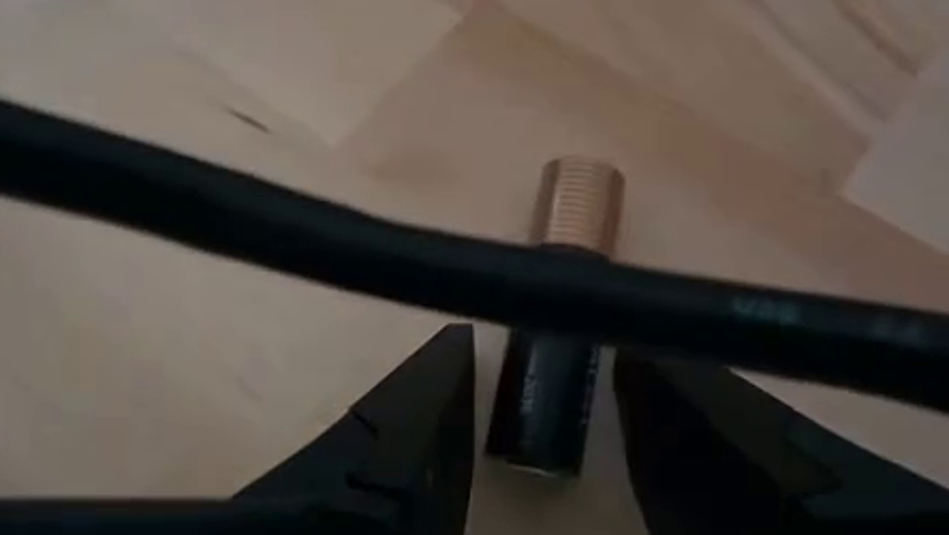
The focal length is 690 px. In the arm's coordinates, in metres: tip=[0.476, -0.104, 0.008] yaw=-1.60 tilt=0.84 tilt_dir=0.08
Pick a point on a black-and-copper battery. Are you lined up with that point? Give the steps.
Black-and-copper battery: pixel (546, 390)
Spot straight below the gripper: (541, 355)
Offset right in the picture ≈ 0.000 m
Offset up in the picture ≈ -0.007 m
Picture right, in the arm's axes = (cos(yaw), sin(yaw)) = (cos(-1.60), sin(-1.60)) = (-0.029, -1.000)
Picture up, in the arm's axes = (-sin(yaw), cos(yaw)) = (1.000, -0.029)
Move = offset right × picture right + offset up × picture up = 0.000 × (-0.029, -1.000) + (-0.007) × (1.000, -0.029) = (-0.007, 0.000) m
Goal = tip + move = (0.476, -0.104) + (-0.007, 0.000) = (0.469, -0.104) m
Length of the move = √((-0.007)² + 0.000²) = 0.007 m
Lined up (within 0.02 m)? 0.007 < 0.02, so yes
